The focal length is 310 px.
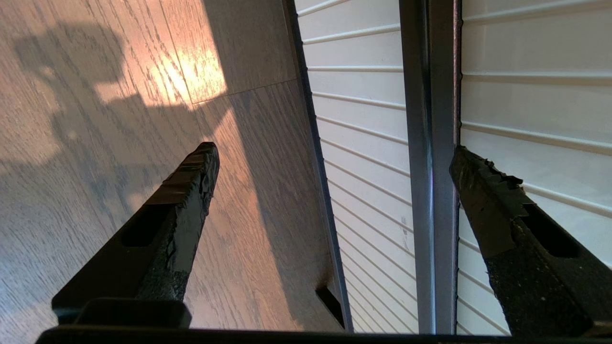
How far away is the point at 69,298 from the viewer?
6.1 centimetres

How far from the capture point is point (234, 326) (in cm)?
44.7

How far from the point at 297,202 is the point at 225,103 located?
0.549 ft

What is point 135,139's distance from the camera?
324 mm

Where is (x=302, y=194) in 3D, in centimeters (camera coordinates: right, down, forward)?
(-0.6, 2.9, 43.8)

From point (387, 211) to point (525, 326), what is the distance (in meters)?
0.144

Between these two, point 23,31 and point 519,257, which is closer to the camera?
point 519,257

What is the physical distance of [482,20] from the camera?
110 mm

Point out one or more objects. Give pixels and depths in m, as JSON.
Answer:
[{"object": "handle", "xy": [430, 144], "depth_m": 0.141}]

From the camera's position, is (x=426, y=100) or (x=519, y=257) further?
(x=426, y=100)

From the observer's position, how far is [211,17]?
0.325 m

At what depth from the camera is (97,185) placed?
0.320 m

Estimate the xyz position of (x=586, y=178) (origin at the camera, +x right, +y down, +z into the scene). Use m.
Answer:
(0.090, 0.002, 0.098)

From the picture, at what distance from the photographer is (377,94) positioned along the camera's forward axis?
184mm

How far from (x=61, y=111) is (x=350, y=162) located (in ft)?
0.905

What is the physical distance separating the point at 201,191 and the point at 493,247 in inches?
3.73

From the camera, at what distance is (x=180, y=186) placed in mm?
96

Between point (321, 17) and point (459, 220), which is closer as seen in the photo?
point (459, 220)
